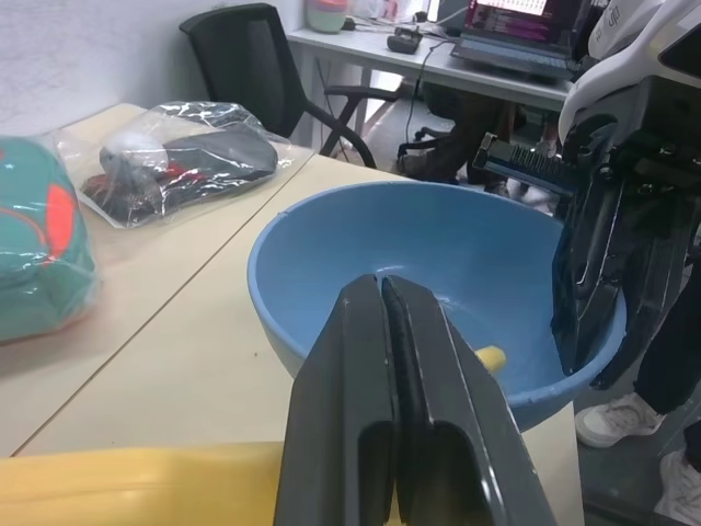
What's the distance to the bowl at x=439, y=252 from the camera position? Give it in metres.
Roughly 0.24m

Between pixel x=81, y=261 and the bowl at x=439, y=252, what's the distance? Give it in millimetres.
Roughly 289mm

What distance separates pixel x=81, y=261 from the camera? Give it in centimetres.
Roughly 35cm

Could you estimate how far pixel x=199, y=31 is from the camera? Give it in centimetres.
Roughly 86cm

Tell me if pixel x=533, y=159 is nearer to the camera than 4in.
No

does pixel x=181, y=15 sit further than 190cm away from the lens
No

